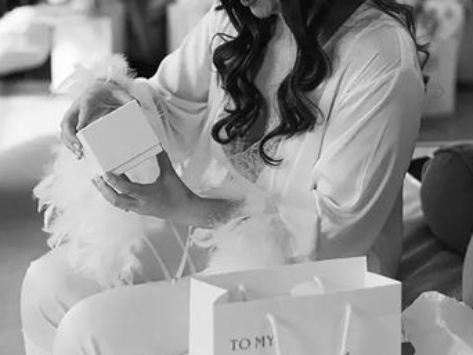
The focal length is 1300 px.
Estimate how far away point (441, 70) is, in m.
3.898
